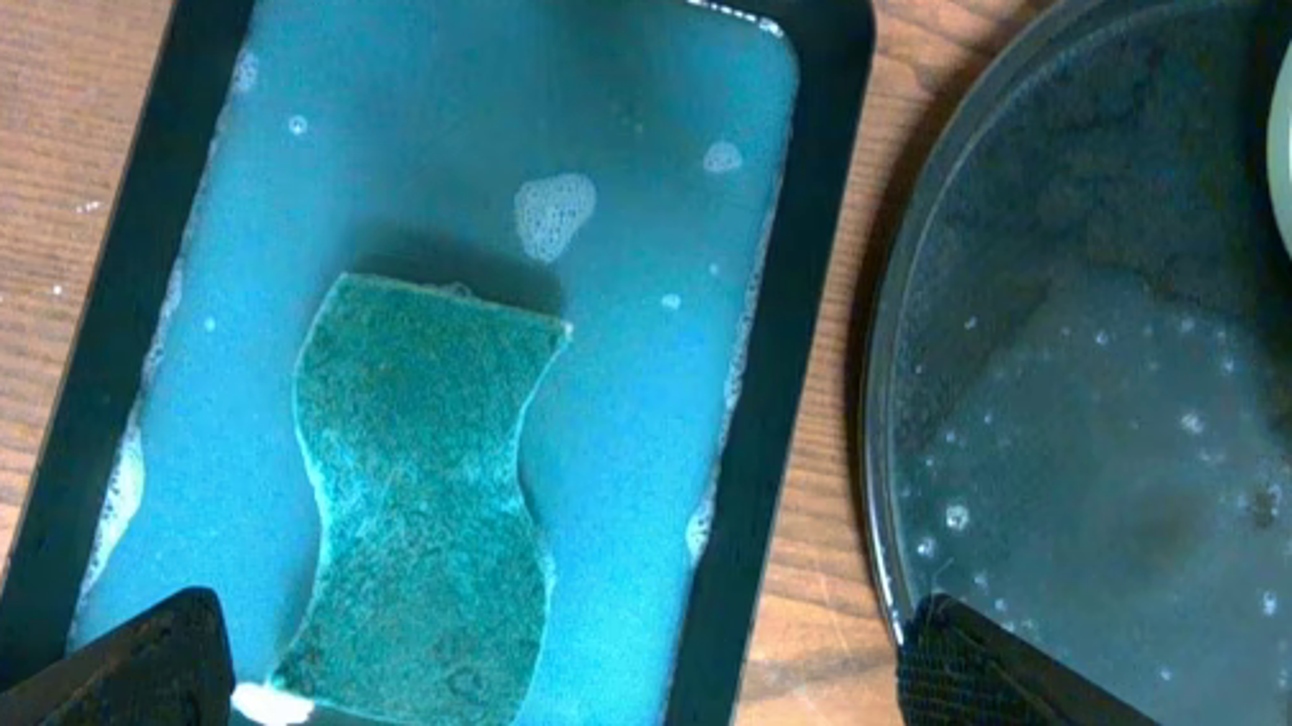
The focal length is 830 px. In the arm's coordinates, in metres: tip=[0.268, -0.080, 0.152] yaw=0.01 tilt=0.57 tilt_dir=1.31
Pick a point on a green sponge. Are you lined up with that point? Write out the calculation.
Green sponge: at (423, 484)
Where the gripper would land: (477, 504)
Error right in the image ~ -0.016 m
Error up in the image ~ 0.005 m
Image right, in the arm's axes = (cos(yaw), sin(yaw)) = (cos(0.01), sin(0.01)) = (1.000, 0.010)
Image up, in the arm's axes = (-sin(yaw), cos(yaw)) = (-0.010, 1.000)
Move = error right * image right + error up * image up = -0.016 * (1.000, 0.010) + 0.005 * (-0.010, 1.000) = (-0.016, 0.005) m
Target = tip + move = (0.268, -0.080) + (-0.016, 0.005) = (0.252, -0.075) m
Distance to move = sqrt((-0.016)**2 + 0.005**2) = 0.017 m
Lined up (within 0.02 m)? 0.017 < 0.02, so yes
